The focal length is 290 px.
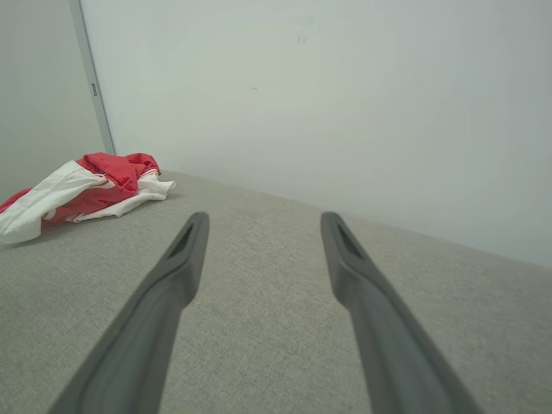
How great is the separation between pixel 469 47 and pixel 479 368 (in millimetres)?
437

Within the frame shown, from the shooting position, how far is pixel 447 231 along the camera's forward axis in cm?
53.6

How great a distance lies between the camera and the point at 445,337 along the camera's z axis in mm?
237

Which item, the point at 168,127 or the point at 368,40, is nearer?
the point at 368,40

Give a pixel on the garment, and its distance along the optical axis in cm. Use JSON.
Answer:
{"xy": [83, 190], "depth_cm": 36.9}

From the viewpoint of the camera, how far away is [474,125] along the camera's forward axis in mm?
455

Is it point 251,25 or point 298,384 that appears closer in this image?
point 298,384

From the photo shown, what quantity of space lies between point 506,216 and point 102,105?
3.749 feet

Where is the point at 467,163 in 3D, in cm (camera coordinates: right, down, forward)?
(31.9, -7.2, 48.0)

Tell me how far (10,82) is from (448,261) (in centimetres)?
108.0

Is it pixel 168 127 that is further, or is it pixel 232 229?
pixel 168 127

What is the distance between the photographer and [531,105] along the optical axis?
41.1 cm

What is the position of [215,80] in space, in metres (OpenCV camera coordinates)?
(-0.145, -0.304, 0.670)

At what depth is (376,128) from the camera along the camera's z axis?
530mm

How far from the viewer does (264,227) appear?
38.7 cm

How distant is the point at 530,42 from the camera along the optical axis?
15.19 inches

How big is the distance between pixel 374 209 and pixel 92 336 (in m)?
0.519

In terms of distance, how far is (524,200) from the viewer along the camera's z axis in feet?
1.507
